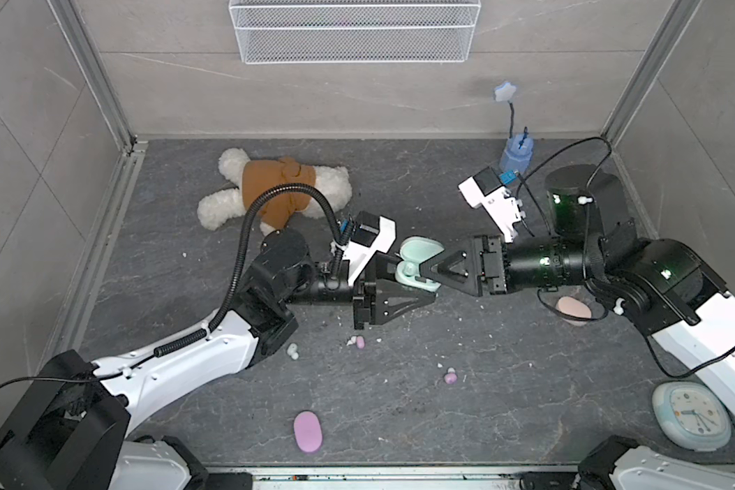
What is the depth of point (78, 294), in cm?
102.2
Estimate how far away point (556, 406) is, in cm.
84.3
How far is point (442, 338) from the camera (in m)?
0.92
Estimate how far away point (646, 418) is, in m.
0.83
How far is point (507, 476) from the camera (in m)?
0.78
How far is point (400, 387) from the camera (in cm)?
85.9
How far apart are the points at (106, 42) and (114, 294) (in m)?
0.52
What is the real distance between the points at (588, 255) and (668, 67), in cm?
79.7
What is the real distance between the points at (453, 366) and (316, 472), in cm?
28.0
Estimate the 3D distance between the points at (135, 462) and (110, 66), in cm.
85.6
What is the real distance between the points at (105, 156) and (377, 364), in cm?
79.3
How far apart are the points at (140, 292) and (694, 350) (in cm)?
88.1
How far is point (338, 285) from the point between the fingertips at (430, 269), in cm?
11.6
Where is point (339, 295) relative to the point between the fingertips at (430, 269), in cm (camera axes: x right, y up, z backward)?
-11.3, -3.5, -0.9
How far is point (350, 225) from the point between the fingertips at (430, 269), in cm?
12.1
